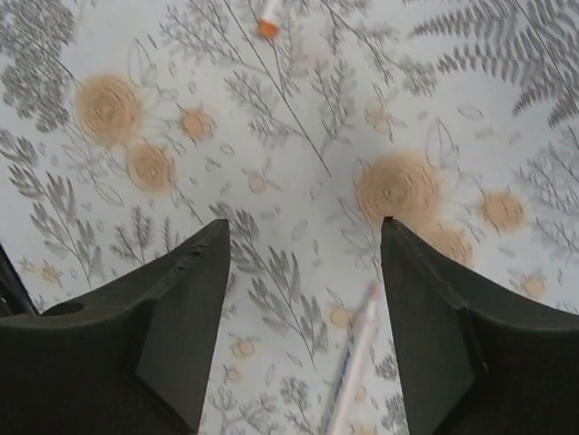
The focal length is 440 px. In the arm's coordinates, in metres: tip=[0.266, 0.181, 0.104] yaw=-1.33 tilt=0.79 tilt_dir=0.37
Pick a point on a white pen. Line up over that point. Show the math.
White pen: at (361, 337)
Going straight down, the gripper lands at: (329, 192)
Gap right in the picture: about 0.019 m
Gap up in the picture: about -0.083 m
Picture right, in the arm's axes = (cos(yaw), sin(yaw)) = (cos(-1.33), sin(-1.33)) = (0.238, -0.971)
Picture up, in the arm's axes = (-sin(yaw), cos(yaw)) = (0.971, 0.238)
Move = gap right * picture right + gap up * picture up = 0.019 * (0.238, -0.971) + (-0.083) * (0.971, 0.238) = (-0.076, -0.038) m
Goal = tip + move = (0.266, 0.181) + (-0.076, -0.038) = (0.190, 0.143) m
Length of the move = sqrt((-0.076)^2 + (-0.038)^2) = 0.085 m
Already lined up (within 0.02 m)? 0.085 >= 0.02, so no
